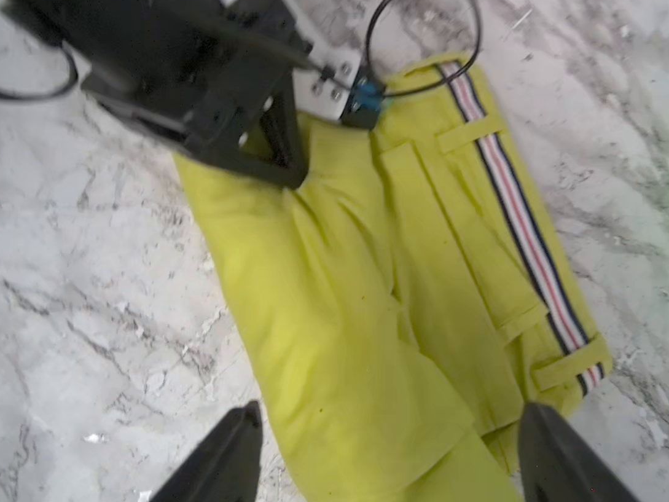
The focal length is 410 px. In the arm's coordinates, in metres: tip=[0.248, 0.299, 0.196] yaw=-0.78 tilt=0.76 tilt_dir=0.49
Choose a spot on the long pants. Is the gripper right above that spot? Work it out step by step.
Long pants: at (361, 279)
Going straight down, the gripper lands at: (310, 368)
Offset right in the image ~ 0.029 m
Offset up in the image ~ 0.044 m
Image right, in the arm's axes = (cos(yaw), sin(yaw)) = (cos(-0.78), sin(-0.78)) = (0.711, -0.703)
Image up, in the arm's axes = (-sin(yaw), cos(yaw)) = (0.703, 0.711)
Move = offset right * image right + offset up * image up = 0.029 * (0.711, -0.703) + 0.044 * (0.703, 0.711) = (0.052, 0.011) m
Target = tip + move = (0.248, 0.299) + (0.052, 0.011) = (0.300, 0.310) m
Distance to move = sqrt(0.052**2 + 0.011**2) = 0.053 m
Lined up (within 0.02 m)? 0.053 >= 0.02, so no
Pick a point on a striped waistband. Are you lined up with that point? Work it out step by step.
Striped waistband: at (521, 217)
Going straight down, the gripper lands at: (310, 368)
Offset right in the image ~ 0.157 m
Offset up in the image ~ 0.093 m
Image right, in the arm's axes = (cos(yaw), sin(yaw)) = (cos(-0.78), sin(-0.78)) = (0.711, -0.703)
Image up, in the arm's axes = (-sin(yaw), cos(yaw)) = (0.703, 0.711)
Move = offset right * image right + offset up * image up = 0.157 * (0.711, -0.703) + 0.093 * (0.703, 0.711) = (0.177, -0.044) m
Target = tip + move = (0.248, 0.299) + (0.177, -0.044) = (0.425, 0.255) m
Distance to move = sqrt(0.177**2 + (-0.044)**2) = 0.182 m
Lined up (within 0.02 m)? 0.182 >= 0.02, so no
